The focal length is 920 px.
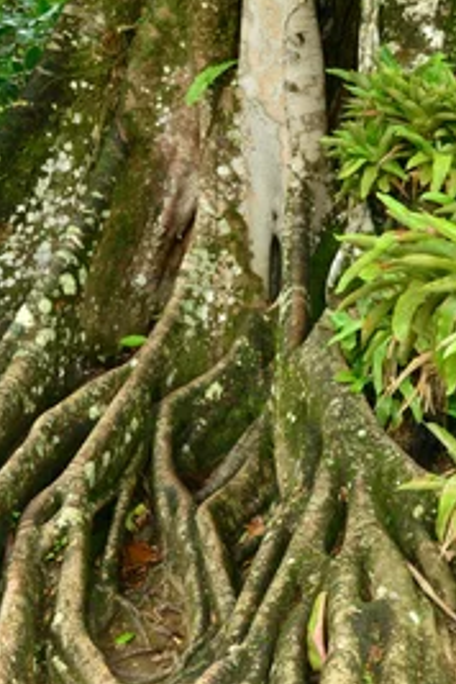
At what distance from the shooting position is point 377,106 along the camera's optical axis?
10.9 ft

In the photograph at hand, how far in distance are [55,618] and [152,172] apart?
2087 millimetres

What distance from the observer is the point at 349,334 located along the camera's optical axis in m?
3.10

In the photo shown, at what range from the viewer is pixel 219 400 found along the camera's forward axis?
4.10m

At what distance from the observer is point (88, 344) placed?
14.2 feet

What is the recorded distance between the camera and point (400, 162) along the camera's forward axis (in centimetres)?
334

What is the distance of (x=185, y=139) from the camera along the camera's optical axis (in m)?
4.51

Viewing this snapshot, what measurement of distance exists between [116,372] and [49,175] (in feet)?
3.62

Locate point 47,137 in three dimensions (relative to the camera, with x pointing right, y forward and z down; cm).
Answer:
(-89, 458, -102)

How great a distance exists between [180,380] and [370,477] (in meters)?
1.32

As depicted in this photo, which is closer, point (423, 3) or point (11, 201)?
point (423, 3)

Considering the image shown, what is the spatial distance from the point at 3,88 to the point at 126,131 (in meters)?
1.24

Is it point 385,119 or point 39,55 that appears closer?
point 385,119

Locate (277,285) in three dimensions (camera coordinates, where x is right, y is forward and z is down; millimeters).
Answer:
(235, 4308, -269)

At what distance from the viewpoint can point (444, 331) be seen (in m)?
2.55

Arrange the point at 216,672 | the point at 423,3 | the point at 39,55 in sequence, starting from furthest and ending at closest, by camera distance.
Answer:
the point at 39,55 > the point at 423,3 > the point at 216,672

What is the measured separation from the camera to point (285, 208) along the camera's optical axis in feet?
13.6

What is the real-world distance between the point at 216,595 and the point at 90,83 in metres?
2.63

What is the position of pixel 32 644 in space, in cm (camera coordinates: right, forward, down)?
(-64, 335, 99)

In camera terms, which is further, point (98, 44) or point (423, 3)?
point (98, 44)

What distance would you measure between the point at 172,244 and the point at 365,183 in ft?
4.78

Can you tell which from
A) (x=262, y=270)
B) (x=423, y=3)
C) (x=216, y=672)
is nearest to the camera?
(x=216, y=672)

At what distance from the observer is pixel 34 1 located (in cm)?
537
